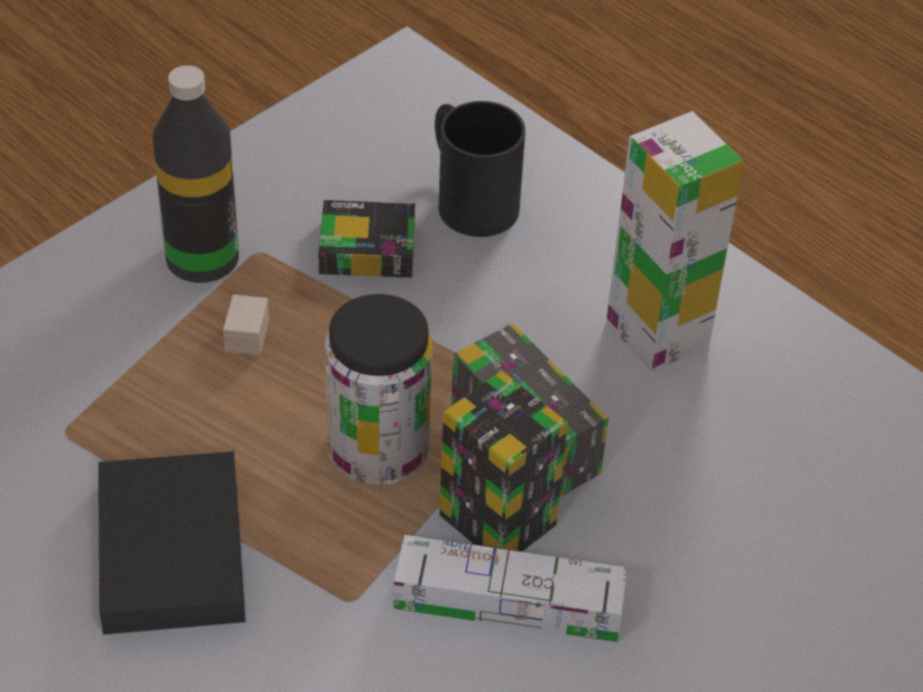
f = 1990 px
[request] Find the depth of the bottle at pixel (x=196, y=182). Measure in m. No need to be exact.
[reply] Roughly 1.7 metres
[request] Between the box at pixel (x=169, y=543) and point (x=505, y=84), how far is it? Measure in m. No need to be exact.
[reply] Roughly 1.7 metres
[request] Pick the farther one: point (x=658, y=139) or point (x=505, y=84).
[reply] Point (x=505, y=84)
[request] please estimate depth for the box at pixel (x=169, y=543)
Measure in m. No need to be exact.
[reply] Roughly 1.6 metres
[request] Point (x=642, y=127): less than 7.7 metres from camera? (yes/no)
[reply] Yes
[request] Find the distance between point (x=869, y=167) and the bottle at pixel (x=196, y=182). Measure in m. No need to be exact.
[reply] Roughly 1.6 metres
